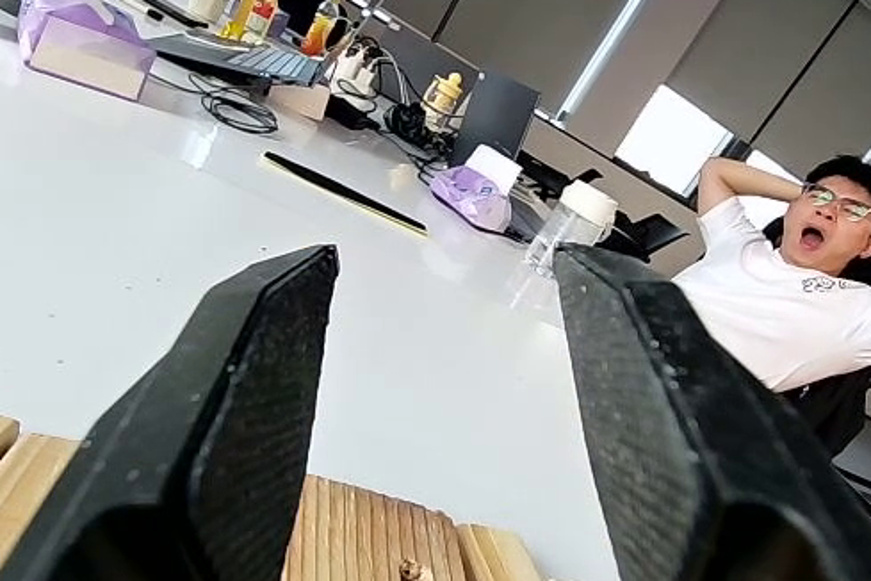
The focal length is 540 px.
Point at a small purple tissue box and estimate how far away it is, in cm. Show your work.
Pixel: (66, 41)
Edge pixels: (70, 81), (94, 10)
Apparent size = √((94 - 70)² + (81 - 10)²) = 75 px
Real size ≈ 7.0 cm
Distance from the camera = focal length · real size / apparent size = 540 · 7.0 / 75 = 50.4 cm
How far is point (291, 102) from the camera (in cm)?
88.7
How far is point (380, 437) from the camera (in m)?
0.304
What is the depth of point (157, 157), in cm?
47.3
